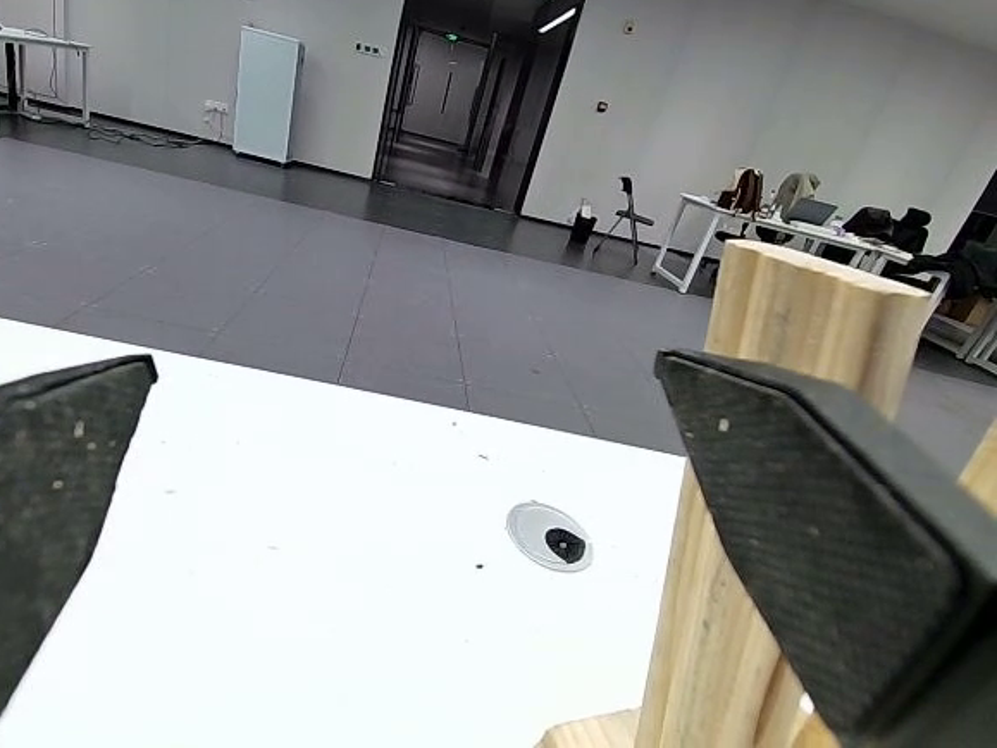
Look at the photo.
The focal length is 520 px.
width of the round grommet at (551, 540)	62 mm
